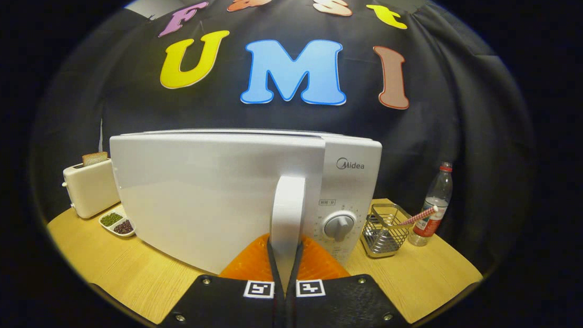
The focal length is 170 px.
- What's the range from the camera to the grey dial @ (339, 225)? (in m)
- Somewhere near 0.174 m.
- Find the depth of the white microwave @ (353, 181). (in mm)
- About 170 mm from the camera.
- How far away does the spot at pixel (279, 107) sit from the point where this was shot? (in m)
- Around 0.519 m.
